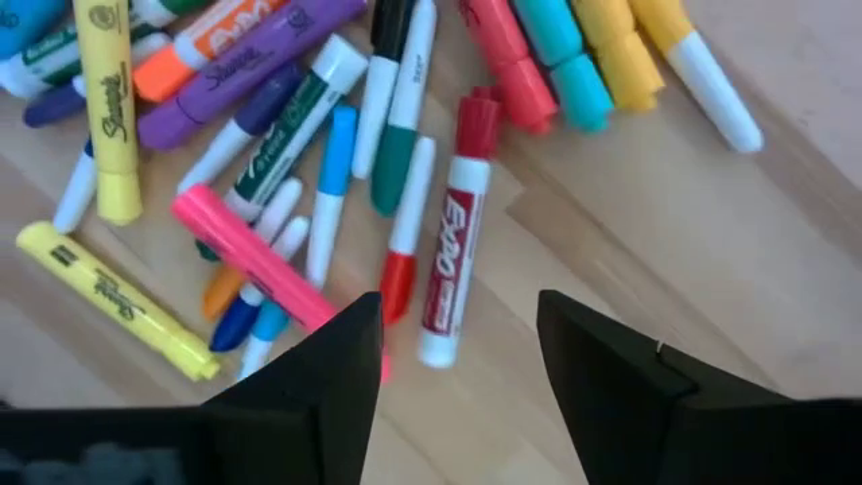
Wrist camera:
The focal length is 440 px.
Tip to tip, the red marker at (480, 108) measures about 12.0 cm.
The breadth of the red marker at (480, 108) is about 1.6 cm.
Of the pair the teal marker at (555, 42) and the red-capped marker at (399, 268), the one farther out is the red-capped marker.
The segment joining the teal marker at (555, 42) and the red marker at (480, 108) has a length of 3.5 cm.
